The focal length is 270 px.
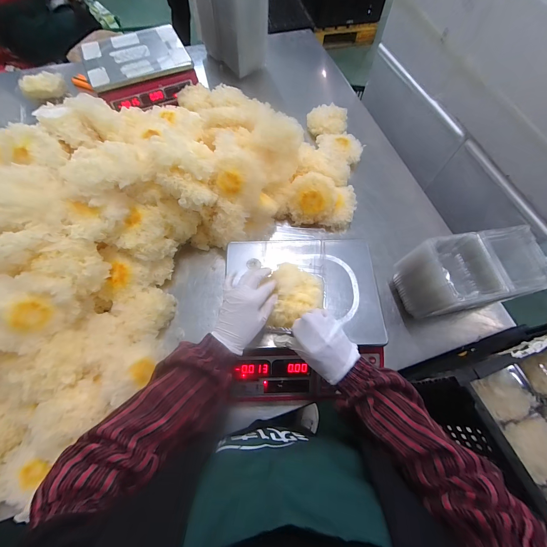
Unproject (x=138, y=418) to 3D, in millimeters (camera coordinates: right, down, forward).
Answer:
(-167, 180, 332)

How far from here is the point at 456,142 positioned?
944 millimetres

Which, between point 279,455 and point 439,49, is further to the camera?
point 439,49

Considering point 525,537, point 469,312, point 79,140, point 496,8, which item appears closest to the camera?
point 525,537

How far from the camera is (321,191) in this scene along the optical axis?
64.3 cm

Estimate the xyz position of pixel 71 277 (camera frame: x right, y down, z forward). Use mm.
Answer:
(-358, 7, 474)

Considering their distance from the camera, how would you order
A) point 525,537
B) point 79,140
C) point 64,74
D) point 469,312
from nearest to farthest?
point 525,537
point 79,140
point 469,312
point 64,74

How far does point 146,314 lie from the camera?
54.5 centimetres

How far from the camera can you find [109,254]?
56.1 centimetres

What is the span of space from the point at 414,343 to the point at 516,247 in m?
0.288

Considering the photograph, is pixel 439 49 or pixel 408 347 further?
pixel 439 49

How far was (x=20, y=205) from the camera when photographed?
435 mm

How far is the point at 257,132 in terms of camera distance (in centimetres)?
62.8

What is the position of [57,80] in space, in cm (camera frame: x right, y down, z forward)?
(-68.1, -60.9, 84.4)

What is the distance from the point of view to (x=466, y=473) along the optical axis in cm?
29.2

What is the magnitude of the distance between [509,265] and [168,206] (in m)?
0.726

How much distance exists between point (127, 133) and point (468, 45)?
3.374 feet

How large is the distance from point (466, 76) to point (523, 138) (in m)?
0.276

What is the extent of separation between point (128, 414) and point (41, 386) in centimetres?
22.8

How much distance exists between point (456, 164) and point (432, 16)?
0.481 meters

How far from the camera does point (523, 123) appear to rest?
0.749 m

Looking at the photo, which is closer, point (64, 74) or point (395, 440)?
point (395, 440)

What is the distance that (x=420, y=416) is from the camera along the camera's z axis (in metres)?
0.344
